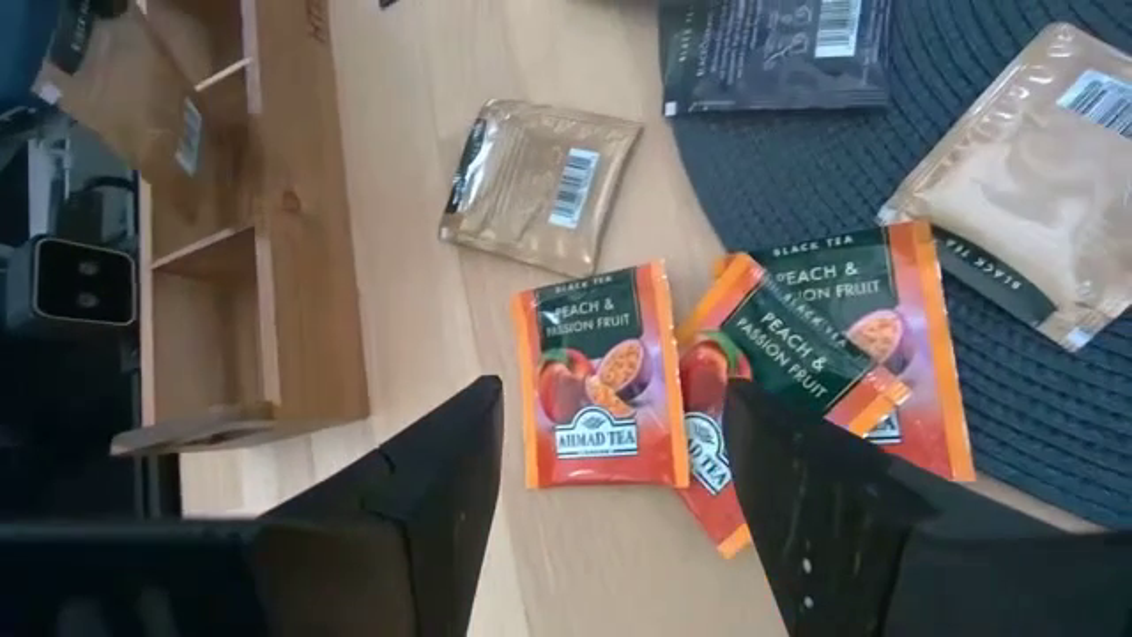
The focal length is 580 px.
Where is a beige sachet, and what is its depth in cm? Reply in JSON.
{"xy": [536, 179], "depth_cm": 23.2}
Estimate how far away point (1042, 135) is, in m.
0.166
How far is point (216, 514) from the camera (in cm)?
28.0
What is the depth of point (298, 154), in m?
0.253
